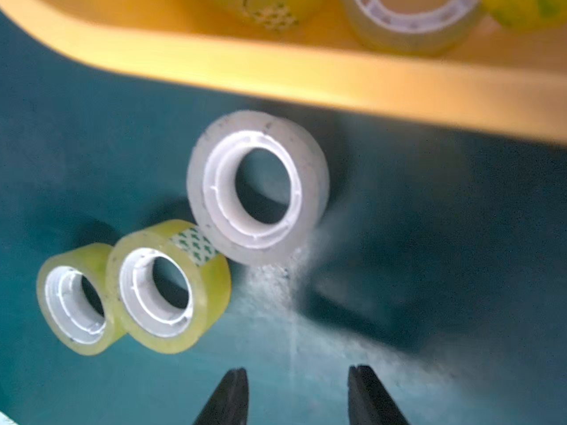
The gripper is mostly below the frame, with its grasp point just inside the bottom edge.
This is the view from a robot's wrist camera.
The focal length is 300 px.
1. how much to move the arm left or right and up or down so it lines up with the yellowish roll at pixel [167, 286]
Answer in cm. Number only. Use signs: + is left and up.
(5.7, 0.5)
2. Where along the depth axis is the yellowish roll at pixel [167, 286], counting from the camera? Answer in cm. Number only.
13.6
